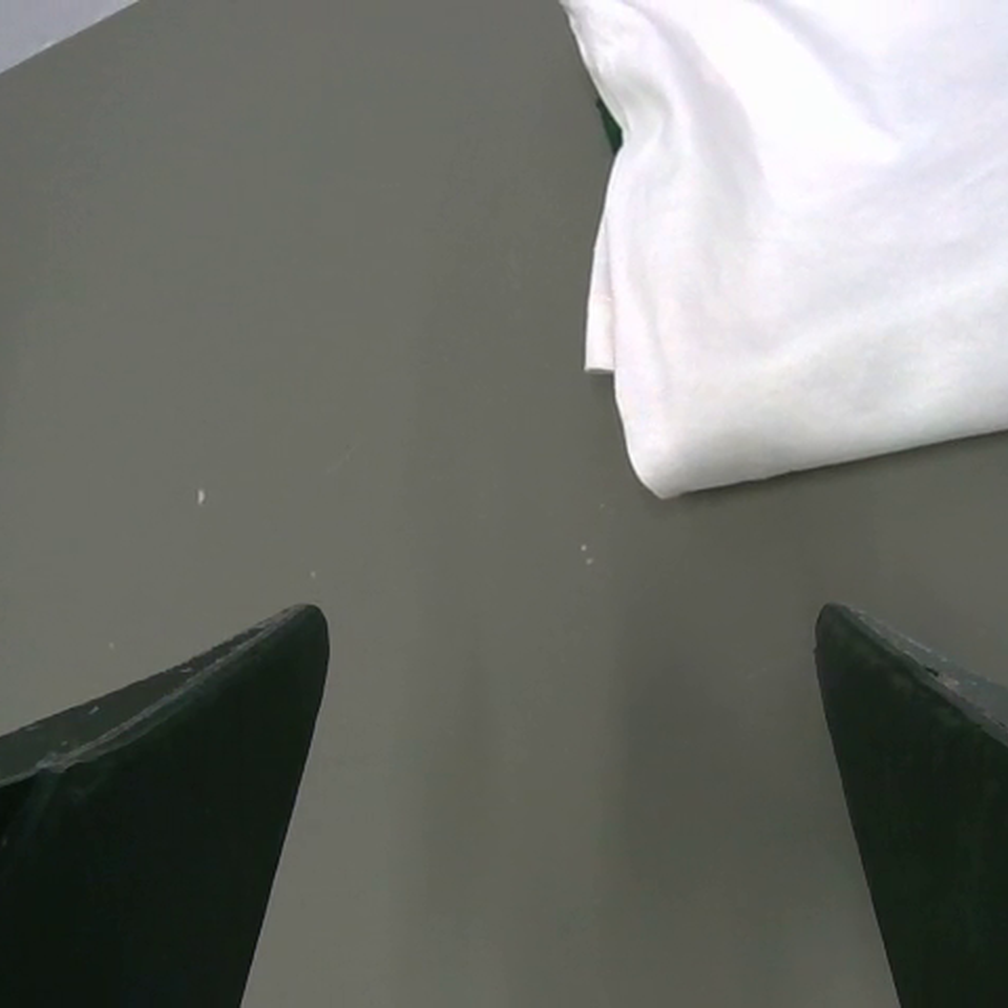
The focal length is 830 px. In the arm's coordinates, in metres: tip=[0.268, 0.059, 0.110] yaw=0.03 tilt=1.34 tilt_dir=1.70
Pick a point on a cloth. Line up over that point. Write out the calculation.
Cloth: at (906, 221)
Where the gripper would land: (706, 723)
Error right in the image ≈ 0.075 m
Error up in the image ≈ 0.123 m
Image right, in the arm's axes = (cos(yaw), sin(yaw)) = (cos(0.03), sin(0.03)) = (1.000, 0.030)
Image up, in the arm's axes = (-sin(yaw), cos(yaw)) = (-0.030, 1.000)
Move = error right · image right + error up · image up = 0.075 · (1.000, 0.030) + 0.123 · (-0.030, 1.000) = (0.071, 0.125) m
New position = tip + move = (0.268, 0.059) + (0.071, 0.125) = (0.339, 0.184) m
Length of the move = √(0.071² + 0.125²) = 0.144 m
Already lined up (within 0.02 m)? 0.144 ≥ 0.02, so no
